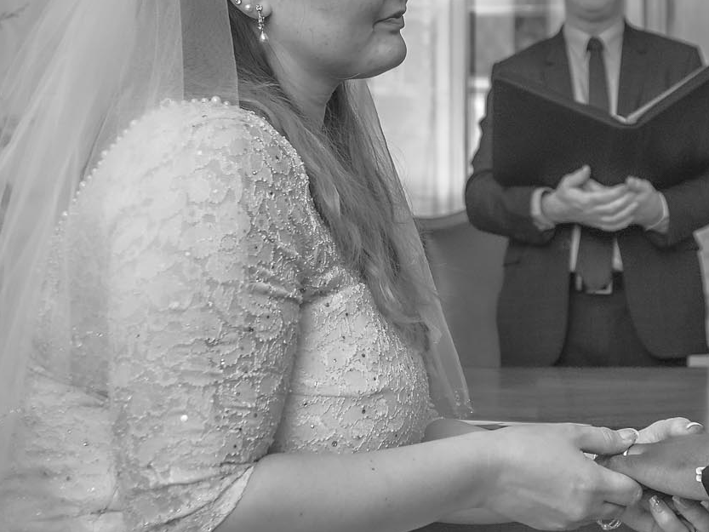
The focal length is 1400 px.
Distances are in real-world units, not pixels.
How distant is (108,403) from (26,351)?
0.13 metres

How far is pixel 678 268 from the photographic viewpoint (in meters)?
3.77

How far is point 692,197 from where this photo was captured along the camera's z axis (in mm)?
3678

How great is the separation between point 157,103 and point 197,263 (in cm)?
29

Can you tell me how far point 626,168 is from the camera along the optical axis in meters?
3.51

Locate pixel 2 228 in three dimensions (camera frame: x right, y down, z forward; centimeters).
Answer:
(-41, -5, 171)

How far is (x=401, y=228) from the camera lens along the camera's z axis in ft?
6.39

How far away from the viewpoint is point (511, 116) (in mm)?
3285

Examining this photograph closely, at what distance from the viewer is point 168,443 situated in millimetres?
1372

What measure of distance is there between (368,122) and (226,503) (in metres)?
0.83

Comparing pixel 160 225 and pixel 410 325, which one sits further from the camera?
pixel 410 325

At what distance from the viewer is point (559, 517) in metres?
1.51

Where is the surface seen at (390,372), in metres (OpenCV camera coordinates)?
(0.04, 0.12, 1.57)

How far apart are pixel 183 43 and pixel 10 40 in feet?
14.3

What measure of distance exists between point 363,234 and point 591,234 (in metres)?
2.21

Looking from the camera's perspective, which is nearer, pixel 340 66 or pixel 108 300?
pixel 108 300

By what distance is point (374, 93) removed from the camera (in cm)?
589

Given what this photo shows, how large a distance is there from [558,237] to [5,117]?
2210mm

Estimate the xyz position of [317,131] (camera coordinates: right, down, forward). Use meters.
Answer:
(-0.05, -0.17, 1.79)

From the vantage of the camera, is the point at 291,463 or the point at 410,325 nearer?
the point at 291,463

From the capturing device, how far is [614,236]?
3.78 metres
